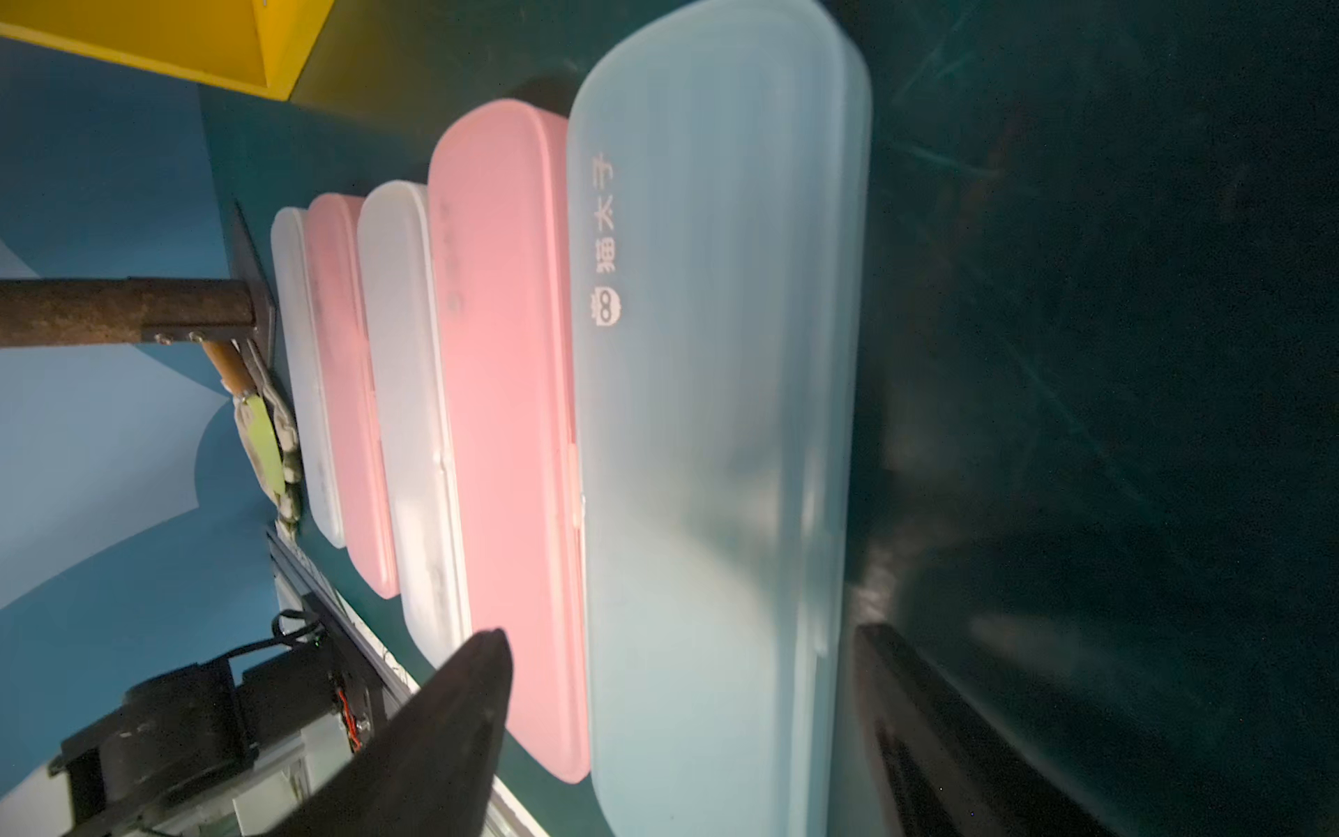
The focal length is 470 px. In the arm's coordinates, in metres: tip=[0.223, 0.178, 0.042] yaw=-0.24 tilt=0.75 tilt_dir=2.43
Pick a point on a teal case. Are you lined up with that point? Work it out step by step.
Teal case: at (717, 363)
Where the gripper would land if it went straight down: (725, 614)
Offset right in the picture: about -0.001 m
Offset up in the picture: about 0.055 m
Picture right, in the arm's axes = (cos(yaw), sin(yaw)) = (cos(-0.24), sin(-0.24)) = (0.971, -0.238)
Picture up, in the arm's axes = (-sin(yaw), cos(yaw)) = (0.238, 0.971)
Move = offset right * picture right + offset up * picture up = -0.001 * (0.971, -0.238) + 0.055 * (0.238, 0.971) = (0.012, 0.054) m
New position = tip + move = (0.223, 0.178) + (0.012, 0.054) = (0.235, 0.232) m
Distance to move = sqrt(0.012^2 + 0.054^2) = 0.055 m
Lined up (within 0.02 m)? 0.055 >= 0.02, so no
